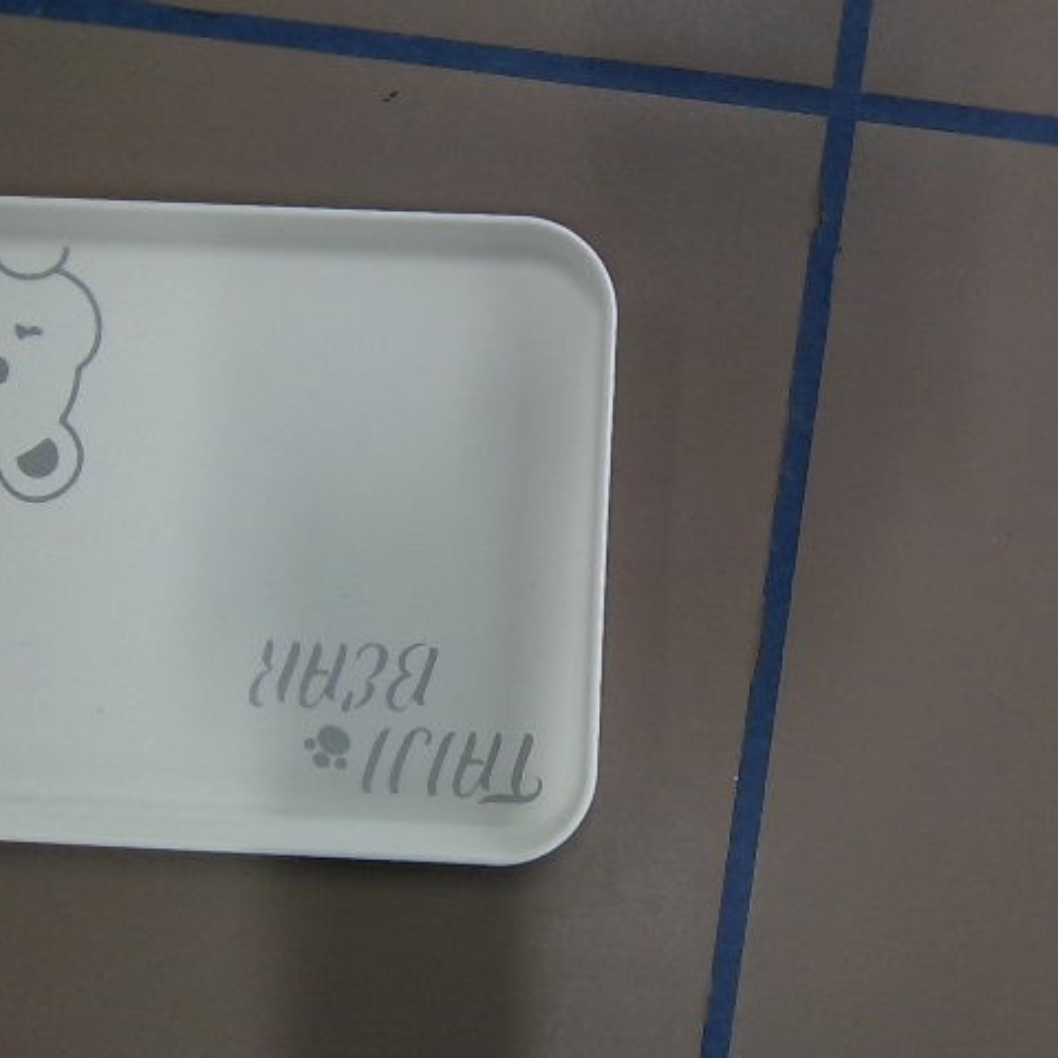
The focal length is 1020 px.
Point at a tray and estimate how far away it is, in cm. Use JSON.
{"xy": [272, 461], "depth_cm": 36.1}
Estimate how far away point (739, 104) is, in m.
0.359
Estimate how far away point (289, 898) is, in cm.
36.4
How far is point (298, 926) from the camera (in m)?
0.364
